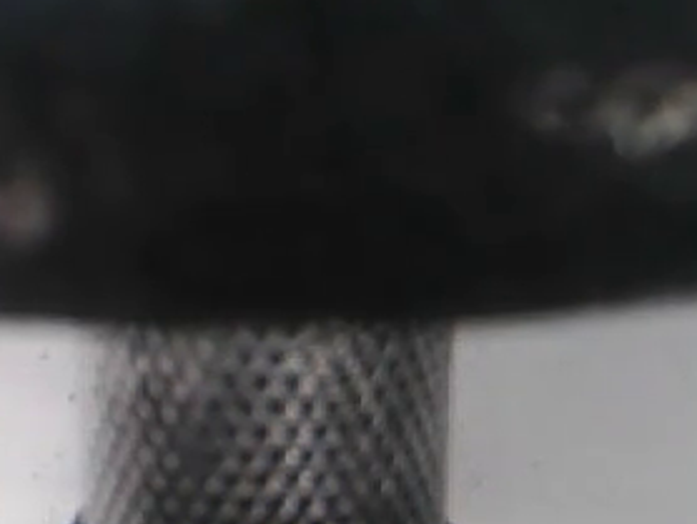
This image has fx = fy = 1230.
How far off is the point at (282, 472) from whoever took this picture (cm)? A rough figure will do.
8
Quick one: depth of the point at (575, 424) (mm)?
154
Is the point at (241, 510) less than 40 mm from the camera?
no
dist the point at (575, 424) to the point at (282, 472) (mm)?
77
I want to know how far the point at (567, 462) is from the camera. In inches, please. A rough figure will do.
6
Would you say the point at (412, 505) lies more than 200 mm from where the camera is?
no
